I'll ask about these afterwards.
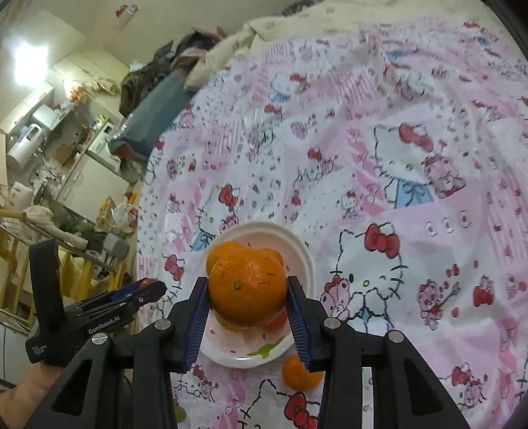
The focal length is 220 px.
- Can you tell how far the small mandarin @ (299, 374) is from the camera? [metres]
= 0.168
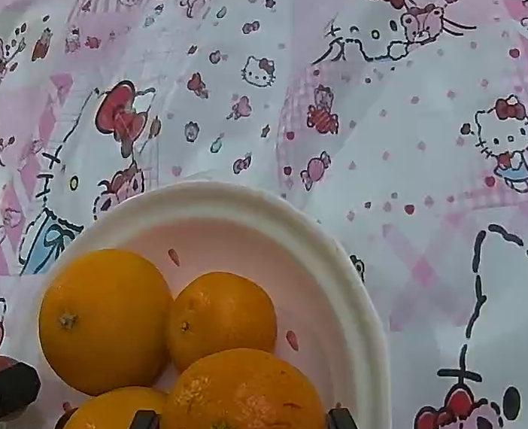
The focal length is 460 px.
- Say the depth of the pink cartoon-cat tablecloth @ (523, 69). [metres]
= 0.158
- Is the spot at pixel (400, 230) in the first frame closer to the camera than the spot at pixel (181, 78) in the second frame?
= yes
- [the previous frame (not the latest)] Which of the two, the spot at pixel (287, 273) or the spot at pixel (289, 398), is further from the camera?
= spot at pixel (287, 273)
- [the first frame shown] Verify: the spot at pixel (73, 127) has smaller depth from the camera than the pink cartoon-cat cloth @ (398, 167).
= no
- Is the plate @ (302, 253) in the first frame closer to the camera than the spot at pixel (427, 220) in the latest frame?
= no
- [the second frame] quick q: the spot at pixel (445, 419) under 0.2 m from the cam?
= yes
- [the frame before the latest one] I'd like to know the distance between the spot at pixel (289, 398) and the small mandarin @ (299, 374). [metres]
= 0.050
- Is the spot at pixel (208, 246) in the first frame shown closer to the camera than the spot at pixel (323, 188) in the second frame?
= no
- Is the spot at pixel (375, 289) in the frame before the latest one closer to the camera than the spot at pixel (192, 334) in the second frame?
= no
